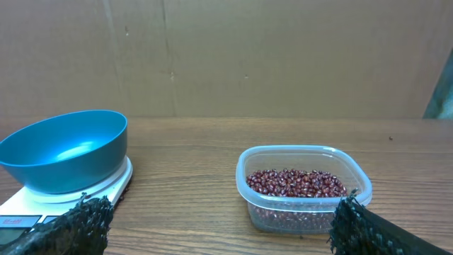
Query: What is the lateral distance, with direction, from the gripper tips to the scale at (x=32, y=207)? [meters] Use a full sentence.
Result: Relative to the jaws, the side-to-side position of the scale is 0.266 metres left.
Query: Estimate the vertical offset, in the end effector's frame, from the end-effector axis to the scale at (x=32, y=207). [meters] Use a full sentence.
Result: The TCP, moving up or down in the gripper frame to center on the scale at (x=32, y=207), needs to go 0.162 metres down.
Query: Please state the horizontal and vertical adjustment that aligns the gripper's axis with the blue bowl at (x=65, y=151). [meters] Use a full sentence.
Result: The in-plane displacement from the gripper axis to the blue bowl at (x=65, y=151) amounts to 0.279 metres left and 0.134 metres down.
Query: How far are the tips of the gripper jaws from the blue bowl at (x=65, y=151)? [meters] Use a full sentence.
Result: The straight-line distance between the gripper tips and the blue bowl is 0.409 metres.
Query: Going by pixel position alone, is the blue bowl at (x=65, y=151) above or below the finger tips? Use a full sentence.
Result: In the photo, the blue bowl at (x=65, y=151) is above the finger tips.
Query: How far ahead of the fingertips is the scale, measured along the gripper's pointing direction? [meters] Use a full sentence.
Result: Counting only the direction the gripper points, the scale is ahead of the jaw tips by 0.165 metres.
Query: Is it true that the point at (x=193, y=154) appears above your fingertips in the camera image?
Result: Yes.
